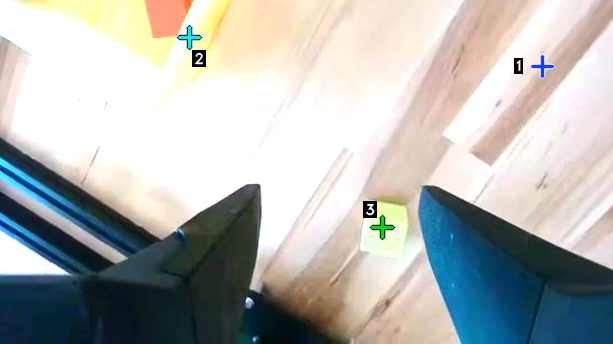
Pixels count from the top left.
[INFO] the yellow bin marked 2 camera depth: 24.2cm
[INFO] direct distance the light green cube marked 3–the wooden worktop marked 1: 16.0cm
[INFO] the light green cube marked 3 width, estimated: 3.3cm
